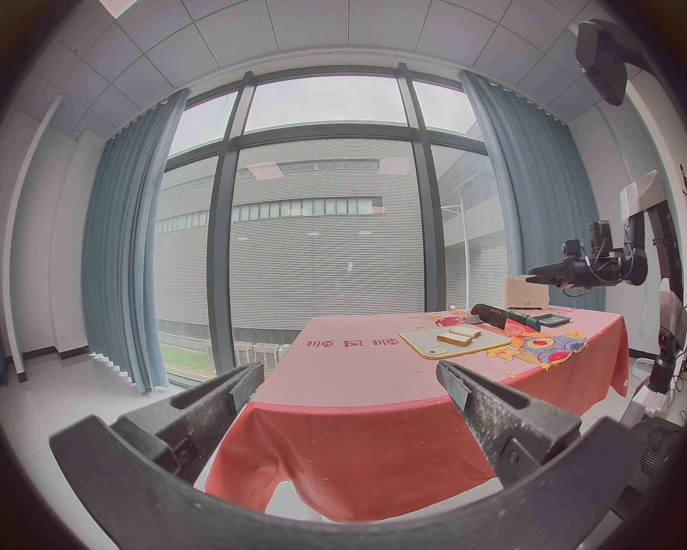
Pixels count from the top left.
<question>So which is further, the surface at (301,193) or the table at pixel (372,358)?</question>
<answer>That would be the surface at (301,193).</answer>
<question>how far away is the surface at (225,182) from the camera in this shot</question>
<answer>1090 millimeters from the camera.</answer>
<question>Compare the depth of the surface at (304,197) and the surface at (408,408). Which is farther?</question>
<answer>The surface at (304,197) is farther.</answer>
